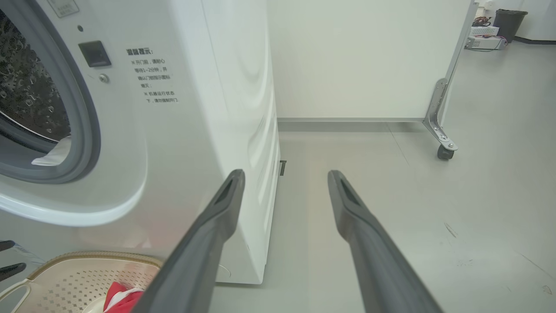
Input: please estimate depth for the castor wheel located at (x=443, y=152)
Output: 71.4 cm
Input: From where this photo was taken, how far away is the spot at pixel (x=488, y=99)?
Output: 106.1 cm
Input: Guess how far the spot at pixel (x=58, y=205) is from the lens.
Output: 34.3 cm
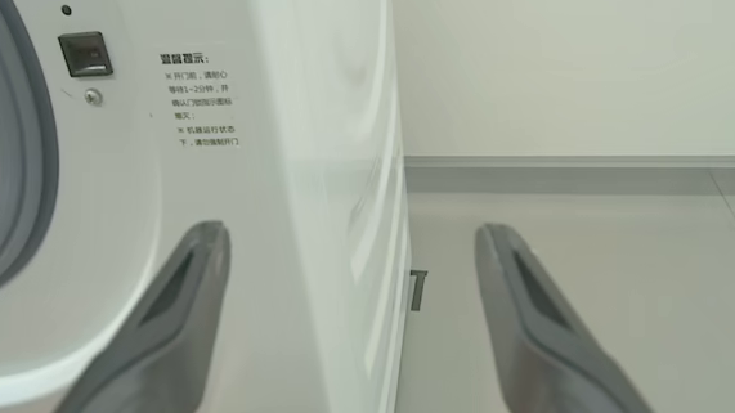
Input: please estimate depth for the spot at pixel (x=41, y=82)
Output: 30.8 cm
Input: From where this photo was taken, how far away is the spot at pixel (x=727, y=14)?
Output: 83.0 cm
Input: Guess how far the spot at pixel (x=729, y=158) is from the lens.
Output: 93.1 cm
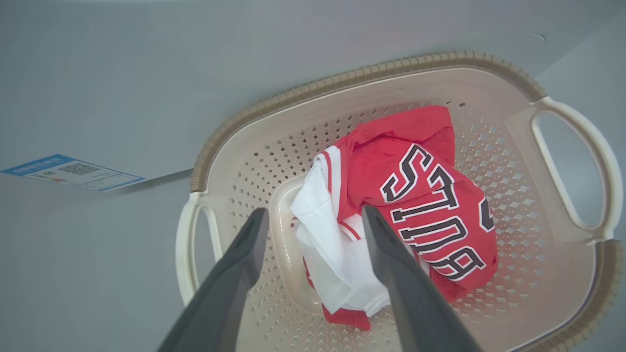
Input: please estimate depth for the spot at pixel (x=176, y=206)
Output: 26.0 cm
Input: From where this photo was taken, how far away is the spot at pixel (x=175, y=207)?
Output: 26.0 cm
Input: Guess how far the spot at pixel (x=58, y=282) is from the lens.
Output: 23.1 cm
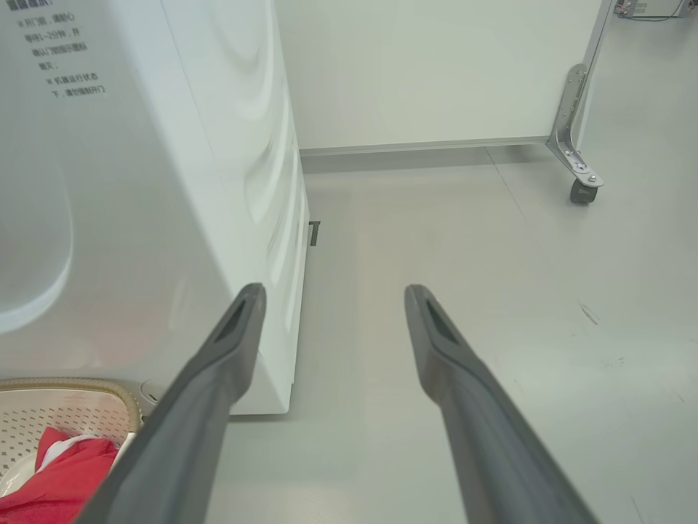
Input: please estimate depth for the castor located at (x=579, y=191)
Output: 77.5 cm
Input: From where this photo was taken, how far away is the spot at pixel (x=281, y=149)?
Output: 53.9 cm
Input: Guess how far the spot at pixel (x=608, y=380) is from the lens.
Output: 49.9 cm
